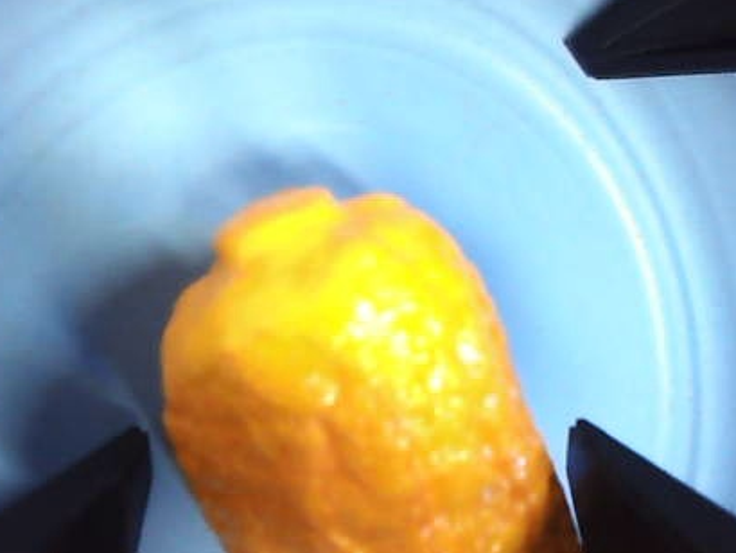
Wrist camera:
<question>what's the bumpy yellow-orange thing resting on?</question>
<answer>it's on a round, light blue surface that looks like a plate or shallow bowl.</answer>
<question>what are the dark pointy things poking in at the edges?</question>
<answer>they look like the fingers of a gripper.</answer>
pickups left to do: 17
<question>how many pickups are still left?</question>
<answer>there are 17 pickups left.</answer>
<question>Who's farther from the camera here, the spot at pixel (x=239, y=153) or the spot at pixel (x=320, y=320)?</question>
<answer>the spot at pixel (x=239, y=153)</answer>
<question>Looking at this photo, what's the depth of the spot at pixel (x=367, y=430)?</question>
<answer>around 10.7 cm</answer>
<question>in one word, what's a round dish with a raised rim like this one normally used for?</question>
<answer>serving</answer>
